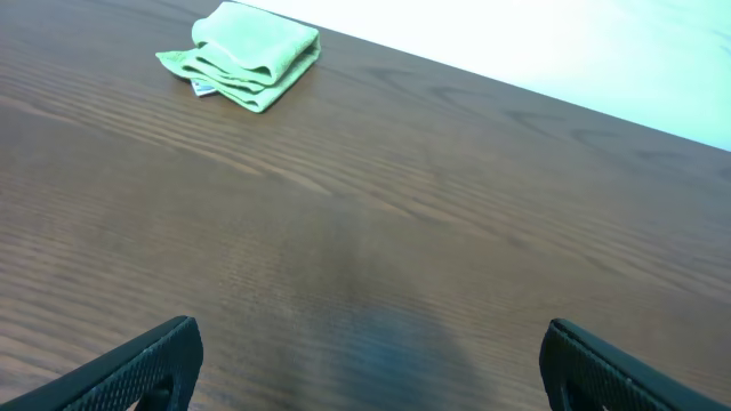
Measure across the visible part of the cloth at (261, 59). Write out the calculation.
True size ≈ 12.3 cm
Edges: (193, 27), (299, 77)
Size in pixels = √((299 − 193)² + (77 − 27)²) = 117 px
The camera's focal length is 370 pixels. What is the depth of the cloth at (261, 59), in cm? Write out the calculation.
Depth = focal length × true size ÷ size in pixels = 370 × 12.3 ÷ 117 = 38.9 cm
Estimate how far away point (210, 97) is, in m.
0.38
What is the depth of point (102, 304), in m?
0.21
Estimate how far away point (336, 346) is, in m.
0.23
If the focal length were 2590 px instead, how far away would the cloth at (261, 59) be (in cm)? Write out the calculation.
Depth = focal length × true size ÷ size in pixels = 2590 × 12.3 ÷ 117 = 272.3 cm
